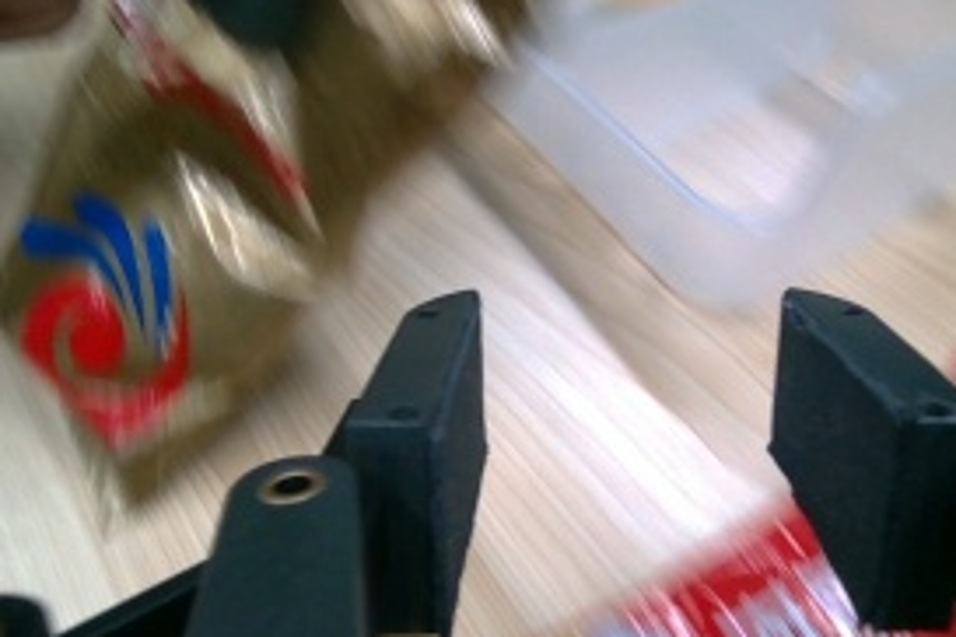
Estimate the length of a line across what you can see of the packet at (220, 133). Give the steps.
Physical size ≈ 7.1 cm
Edges: (98, 41), (352, 233)
Apparent size = √((352 - 98)² + (233 - 41)²) = 318 px
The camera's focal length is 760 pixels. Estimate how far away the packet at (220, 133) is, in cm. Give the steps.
Distance = focal length · physical size / apparent size = 760 · 7.1 / 318 = 17.0 cm
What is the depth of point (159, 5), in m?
0.162
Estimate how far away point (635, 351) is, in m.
0.237
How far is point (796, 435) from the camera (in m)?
0.097
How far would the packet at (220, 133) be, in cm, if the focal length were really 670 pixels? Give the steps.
Distance = focal length · physical size / apparent size = 670 · 7.1 / 318 = 15.0 cm
